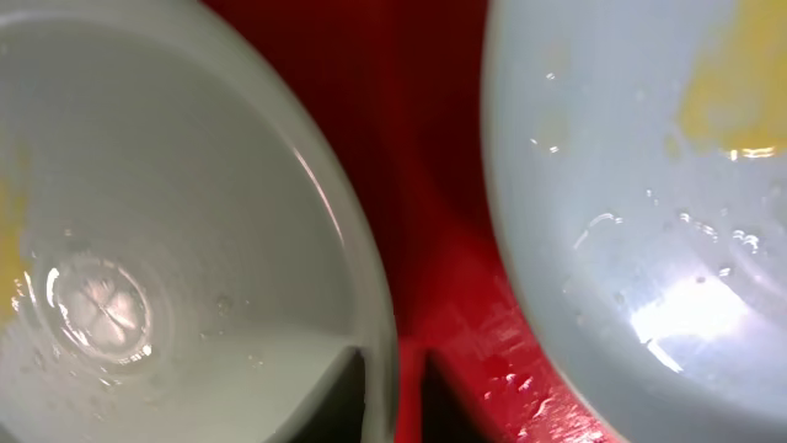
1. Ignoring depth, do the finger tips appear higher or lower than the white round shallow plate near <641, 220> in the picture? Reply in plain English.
The finger tips are lower in the picture.
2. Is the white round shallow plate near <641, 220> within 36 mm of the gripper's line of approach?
No.
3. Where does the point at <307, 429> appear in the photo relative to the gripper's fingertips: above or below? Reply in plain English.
In the photo, the point at <307, 429> is below the gripper's fingertips.
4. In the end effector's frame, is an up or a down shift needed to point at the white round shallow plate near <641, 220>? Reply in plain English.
To aim directly at the white round shallow plate near <641, 220>, the end effector must shift, in its own frame, up.
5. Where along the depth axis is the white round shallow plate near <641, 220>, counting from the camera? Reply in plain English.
The depth of the white round shallow plate near <641, 220> is 85 mm.
